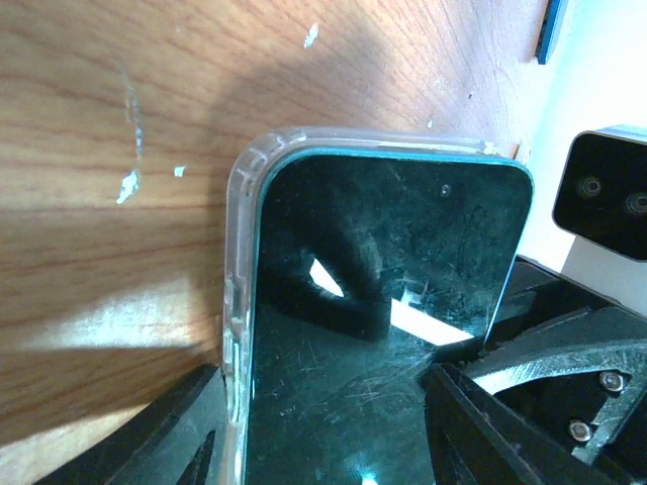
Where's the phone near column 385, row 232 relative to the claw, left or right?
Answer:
Should be right.
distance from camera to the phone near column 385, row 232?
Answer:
I'd say 0.086 m.
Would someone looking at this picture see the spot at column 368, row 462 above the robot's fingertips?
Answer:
No.
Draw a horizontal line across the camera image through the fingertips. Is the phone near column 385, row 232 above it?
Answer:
Yes.
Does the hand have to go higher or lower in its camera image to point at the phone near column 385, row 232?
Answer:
Up, toward the phone near column 385, row 232.
